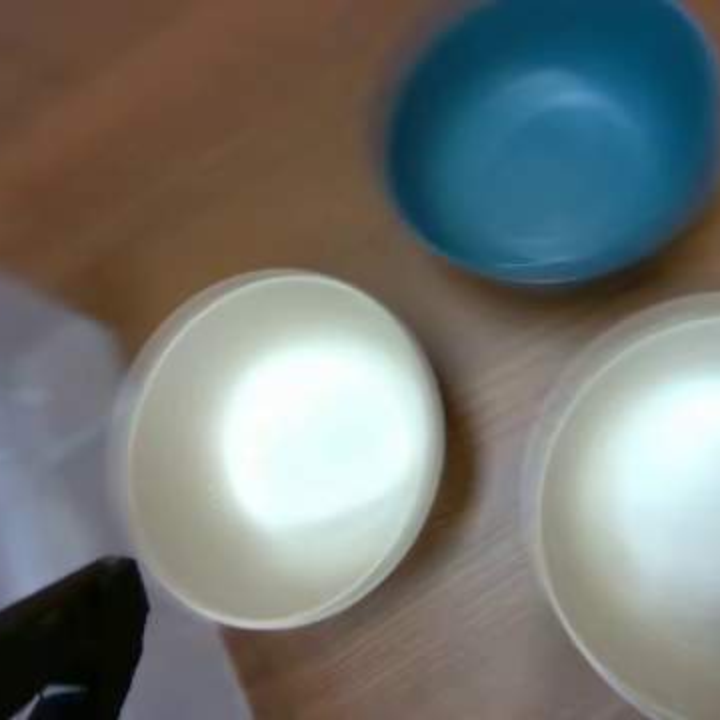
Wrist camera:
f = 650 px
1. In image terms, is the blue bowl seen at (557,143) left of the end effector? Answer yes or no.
No.
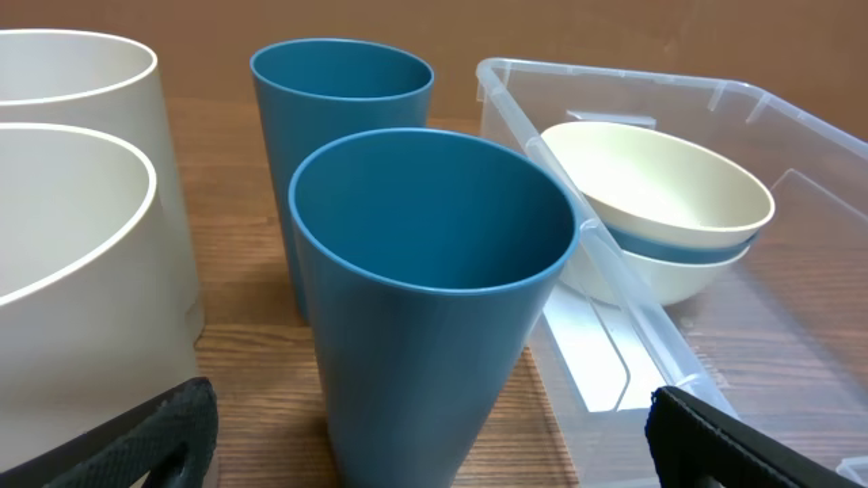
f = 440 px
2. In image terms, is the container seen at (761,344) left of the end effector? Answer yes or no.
No.
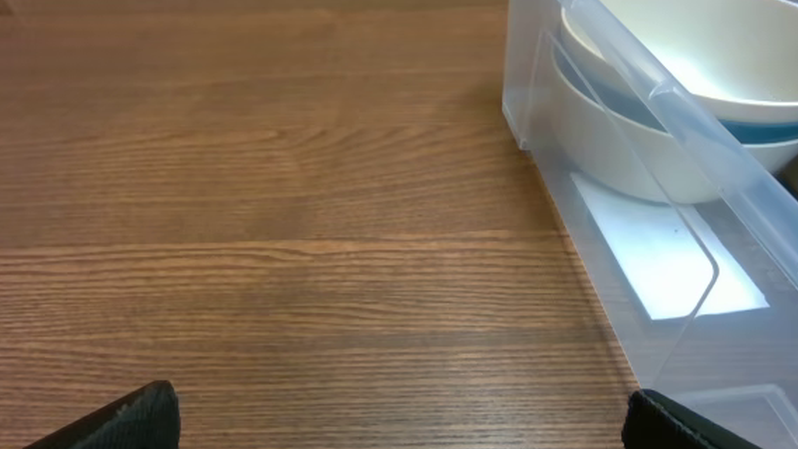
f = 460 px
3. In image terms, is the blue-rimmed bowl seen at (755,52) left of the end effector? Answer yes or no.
No.
